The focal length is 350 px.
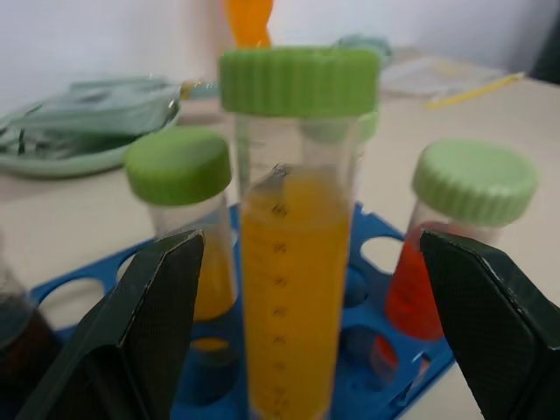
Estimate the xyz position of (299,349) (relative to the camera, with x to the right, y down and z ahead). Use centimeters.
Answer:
(0.5, 3.6, 9.1)

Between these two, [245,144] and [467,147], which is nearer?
[245,144]

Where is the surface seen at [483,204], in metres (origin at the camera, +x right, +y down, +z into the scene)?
(0.054, -0.002, 0.091)

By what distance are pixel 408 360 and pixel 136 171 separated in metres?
0.120

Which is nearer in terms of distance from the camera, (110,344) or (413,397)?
(110,344)

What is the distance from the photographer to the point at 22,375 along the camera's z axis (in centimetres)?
10.6

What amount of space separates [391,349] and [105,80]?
427 mm

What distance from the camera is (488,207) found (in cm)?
9.1

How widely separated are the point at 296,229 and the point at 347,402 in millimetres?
82

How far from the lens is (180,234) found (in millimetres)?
99

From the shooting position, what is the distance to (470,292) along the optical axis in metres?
0.075

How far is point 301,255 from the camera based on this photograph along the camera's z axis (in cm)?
7.8

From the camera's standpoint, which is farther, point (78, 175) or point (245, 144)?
point (78, 175)

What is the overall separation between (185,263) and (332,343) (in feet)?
0.152

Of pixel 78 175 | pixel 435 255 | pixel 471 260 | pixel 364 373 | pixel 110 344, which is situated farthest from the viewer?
pixel 78 175

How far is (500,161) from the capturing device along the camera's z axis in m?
0.105

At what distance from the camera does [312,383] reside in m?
0.099

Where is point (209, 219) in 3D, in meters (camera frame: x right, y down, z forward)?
(-0.023, 0.002, 0.117)

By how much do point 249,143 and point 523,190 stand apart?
7.7 centimetres

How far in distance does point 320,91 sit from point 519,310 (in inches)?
2.08

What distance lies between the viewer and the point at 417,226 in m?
0.113

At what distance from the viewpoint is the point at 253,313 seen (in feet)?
0.296

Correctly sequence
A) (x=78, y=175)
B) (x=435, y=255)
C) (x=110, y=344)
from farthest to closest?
(x=78, y=175)
(x=435, y=255)
(x=110, y=344)
